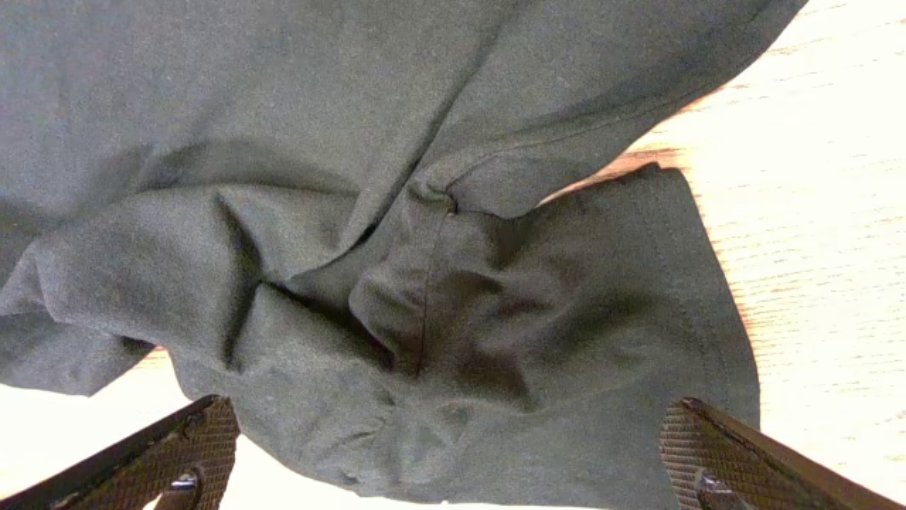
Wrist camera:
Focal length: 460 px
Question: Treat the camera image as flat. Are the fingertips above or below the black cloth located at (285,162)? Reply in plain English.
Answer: The fingertips appear below the black cloth located at (285,162) in the camera image.

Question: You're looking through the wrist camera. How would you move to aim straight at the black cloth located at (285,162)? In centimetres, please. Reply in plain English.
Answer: 7.2 centimeters to the left and 2.4 centimeters up should do it.

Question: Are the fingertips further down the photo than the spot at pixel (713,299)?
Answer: Yes.

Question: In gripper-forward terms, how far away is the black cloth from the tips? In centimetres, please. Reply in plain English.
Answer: 12.7 centimeters ahead.

